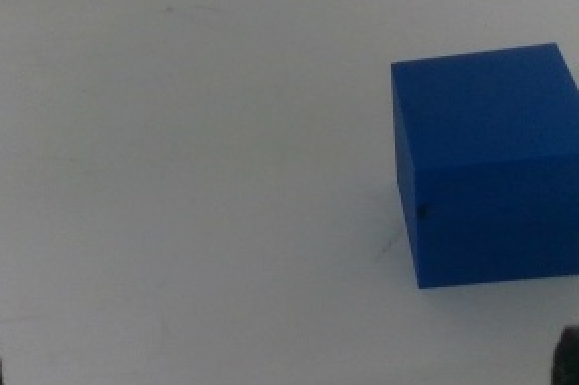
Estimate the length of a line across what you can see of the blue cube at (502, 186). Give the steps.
Physical size ≈ 6.9 cm
Edge pixels: (489, 51), (512, 280)
Size in pixels = √((512 - 489)² + (280 - 51)²) = 230 px
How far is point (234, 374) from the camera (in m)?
0.265
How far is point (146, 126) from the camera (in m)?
0.361
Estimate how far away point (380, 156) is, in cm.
32.7
